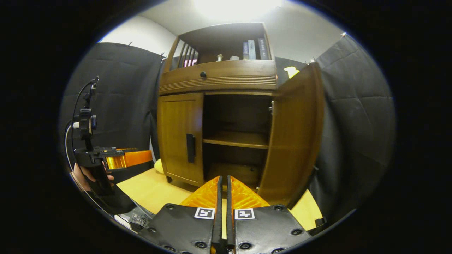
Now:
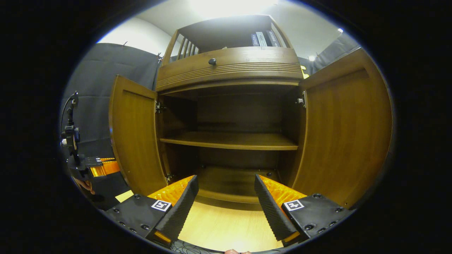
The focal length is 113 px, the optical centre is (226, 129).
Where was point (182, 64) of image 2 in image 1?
[179, 73]
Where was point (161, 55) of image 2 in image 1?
[165, 55]
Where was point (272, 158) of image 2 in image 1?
[256, 154]
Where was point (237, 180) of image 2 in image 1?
[223, 171]
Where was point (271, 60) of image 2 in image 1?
[250, 73]
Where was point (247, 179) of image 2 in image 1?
[232, 171]
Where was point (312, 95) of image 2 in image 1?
[279, 104]
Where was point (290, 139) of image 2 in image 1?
[266, 139]
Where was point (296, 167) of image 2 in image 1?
[265, 162]
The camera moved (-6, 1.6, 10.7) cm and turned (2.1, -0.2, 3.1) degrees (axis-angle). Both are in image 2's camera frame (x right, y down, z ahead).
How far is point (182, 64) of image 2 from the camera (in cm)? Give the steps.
Match in image 1: (179, 73)
Lens distortion: too large to triangulate
Depth by eye ≈ 34.2 cm
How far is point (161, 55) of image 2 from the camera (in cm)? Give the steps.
Match in image 1: (165, 55)
Lens distortion: too large to triangulate
Depth by eye ≈ 87.4 cm
